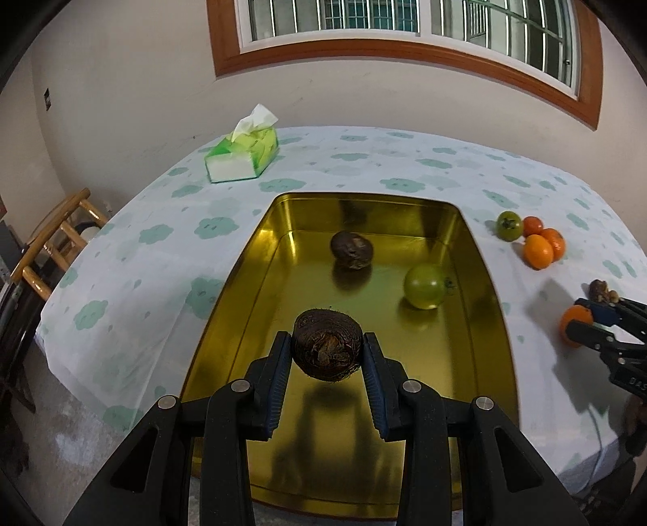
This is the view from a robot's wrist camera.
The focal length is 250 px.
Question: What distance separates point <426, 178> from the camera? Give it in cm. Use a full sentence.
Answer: Point <426, 178> appears at a camera distance of 35.1 centimeters.

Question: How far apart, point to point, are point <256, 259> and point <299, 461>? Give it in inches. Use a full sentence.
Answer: The Euclidean distance from point <256, 259> to point <299, 461> measures 6.0 inches.

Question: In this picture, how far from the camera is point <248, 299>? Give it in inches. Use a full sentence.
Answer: Point <248, 299> appears at a camera distance of 7.2 inches.

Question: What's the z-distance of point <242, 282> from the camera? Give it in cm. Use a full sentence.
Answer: Seen from the camera, point <242, 282> lies at a depth of 17.3 centimeters.

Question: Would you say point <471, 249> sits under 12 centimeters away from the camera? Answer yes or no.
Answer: no

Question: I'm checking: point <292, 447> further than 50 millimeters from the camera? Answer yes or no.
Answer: yes

